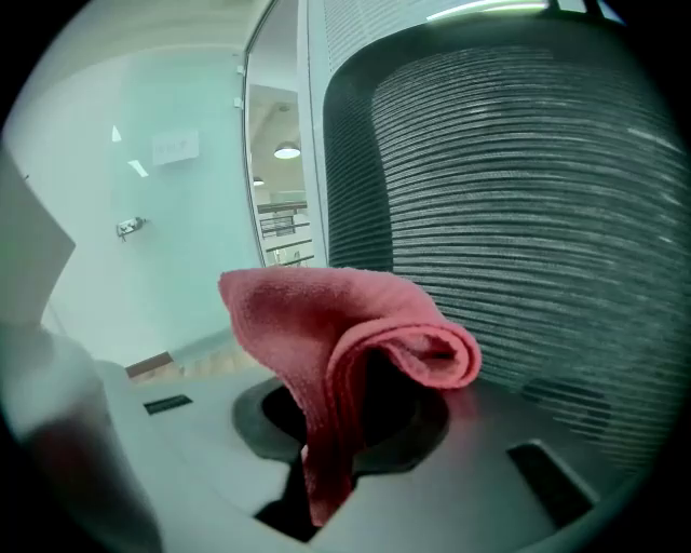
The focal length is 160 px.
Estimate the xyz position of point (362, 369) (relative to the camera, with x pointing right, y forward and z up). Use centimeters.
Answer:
(0.7, 6.6, -4.3)

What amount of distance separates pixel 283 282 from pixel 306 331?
24 mm

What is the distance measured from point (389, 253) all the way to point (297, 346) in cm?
8.3

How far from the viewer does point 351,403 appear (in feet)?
0.211

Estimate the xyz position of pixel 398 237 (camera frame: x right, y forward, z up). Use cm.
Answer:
(3.6, 10.8, 2.4)

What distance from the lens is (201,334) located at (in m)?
0.913

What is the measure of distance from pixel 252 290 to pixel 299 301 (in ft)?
0.068

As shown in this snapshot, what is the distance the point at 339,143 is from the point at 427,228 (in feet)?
0.331

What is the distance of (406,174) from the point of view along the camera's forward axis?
9.8cm

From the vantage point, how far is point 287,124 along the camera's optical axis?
2428mm

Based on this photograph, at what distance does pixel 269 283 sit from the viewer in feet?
0.213

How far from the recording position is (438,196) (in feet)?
0.288

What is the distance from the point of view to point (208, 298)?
0.917 meters

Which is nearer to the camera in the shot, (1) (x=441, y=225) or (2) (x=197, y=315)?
(1) (x=441, y=225)

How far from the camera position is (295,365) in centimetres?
6.3

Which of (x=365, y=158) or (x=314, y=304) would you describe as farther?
(x=365, y=158)

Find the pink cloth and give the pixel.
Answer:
(346, 335)

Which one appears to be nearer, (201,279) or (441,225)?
(441,225)
